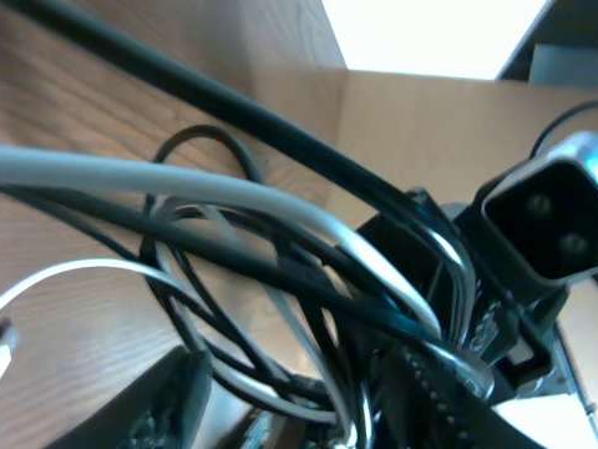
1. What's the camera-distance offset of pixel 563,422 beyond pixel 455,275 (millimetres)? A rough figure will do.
130
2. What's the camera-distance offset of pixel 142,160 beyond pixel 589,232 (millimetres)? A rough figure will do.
169
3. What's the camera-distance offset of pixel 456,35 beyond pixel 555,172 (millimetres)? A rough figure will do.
674
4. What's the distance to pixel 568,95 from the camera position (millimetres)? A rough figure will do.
918
